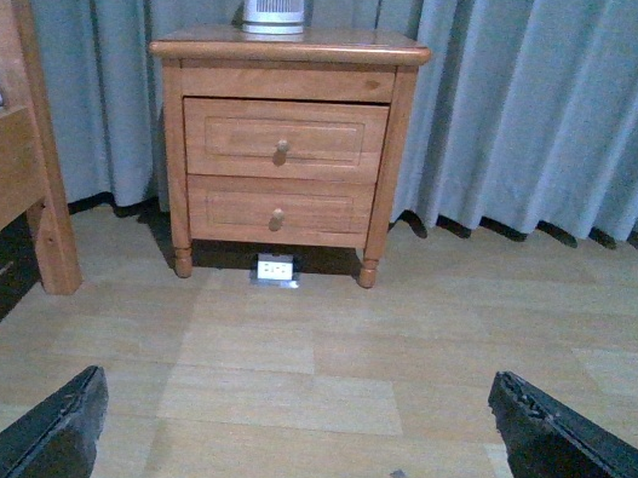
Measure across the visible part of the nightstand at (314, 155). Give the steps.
Actual size ~ 43.9 cm
Edges: (167, 149), (400, 160)
Size in pixels = sqrt((400 - 167)**2 + (160 - 149)**2) = 233 px
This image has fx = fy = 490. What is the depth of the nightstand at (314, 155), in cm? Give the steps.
Distance from the camera = focal length * actual size / size in pixels = 490 * 43.9 / 233 = 92.3 cm
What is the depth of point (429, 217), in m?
1.255
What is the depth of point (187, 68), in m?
0.844
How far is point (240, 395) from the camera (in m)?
0.811
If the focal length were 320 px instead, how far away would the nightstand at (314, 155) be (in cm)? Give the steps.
Distance from the camera = focal length * actual size / size in pixels = 320 * 43.9 / 233 = 60.3 cm
